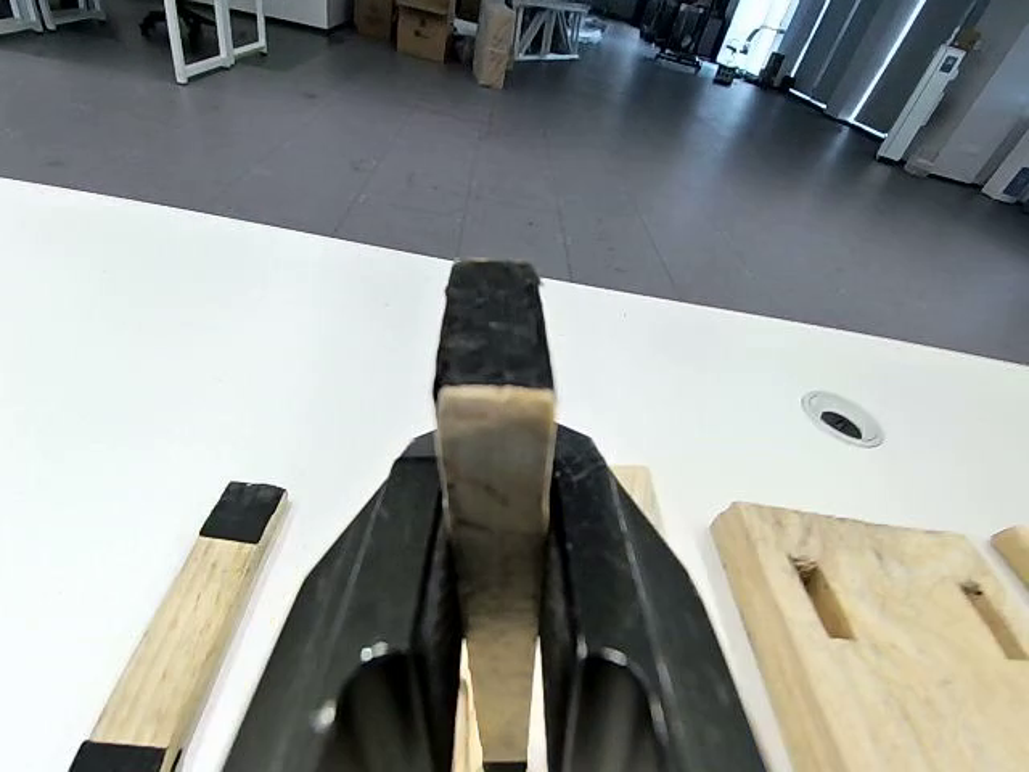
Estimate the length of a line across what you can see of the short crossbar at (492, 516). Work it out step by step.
Actual size: about 1.3 cm
Edge pixels: (444, 516), (549, 516)
Size in pixels = 549 - 444 = 105 px
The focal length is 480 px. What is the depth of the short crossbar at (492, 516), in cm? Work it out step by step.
Distance from the camera = focal length * actual size / size in pixels = 480 * 1.3 / 105 = 5.9 cm
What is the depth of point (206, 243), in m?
0.365
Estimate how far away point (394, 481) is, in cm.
7.2
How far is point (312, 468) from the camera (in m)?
0.244
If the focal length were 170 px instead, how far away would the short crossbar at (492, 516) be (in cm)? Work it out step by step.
Distance from the camera = focal length * actual size / size in pixels = 170 * 1.3 / 105 = 2.1 cm
